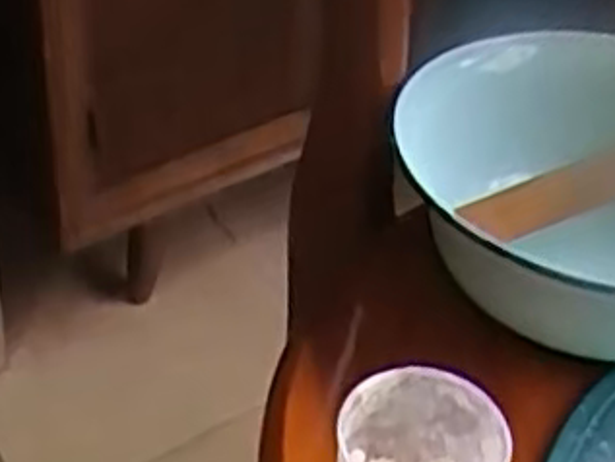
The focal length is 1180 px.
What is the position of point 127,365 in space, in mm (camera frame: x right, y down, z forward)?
(-161, 120, 1052)

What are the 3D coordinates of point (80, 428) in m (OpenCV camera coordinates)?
(-0.191, 0.165, 0.991)

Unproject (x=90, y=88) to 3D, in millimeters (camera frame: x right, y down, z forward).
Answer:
(-170, -112, 921)

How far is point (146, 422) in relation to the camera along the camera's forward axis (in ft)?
3.28

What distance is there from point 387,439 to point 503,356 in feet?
0.40

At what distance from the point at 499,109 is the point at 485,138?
0.02m

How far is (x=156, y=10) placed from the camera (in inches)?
40.28

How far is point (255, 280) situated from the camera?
1101mm

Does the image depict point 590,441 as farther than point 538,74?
No

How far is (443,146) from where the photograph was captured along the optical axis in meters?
0.61

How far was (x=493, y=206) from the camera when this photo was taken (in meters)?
0.58

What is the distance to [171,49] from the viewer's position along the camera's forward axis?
3.225 ft

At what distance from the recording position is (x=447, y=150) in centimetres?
60.7

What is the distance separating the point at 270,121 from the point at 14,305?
0.30 m

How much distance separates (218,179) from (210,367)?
0.17 meters

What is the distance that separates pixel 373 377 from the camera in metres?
0.45

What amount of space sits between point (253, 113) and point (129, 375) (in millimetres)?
256

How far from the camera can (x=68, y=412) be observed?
3.298 ft

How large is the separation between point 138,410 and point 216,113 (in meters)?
0.26
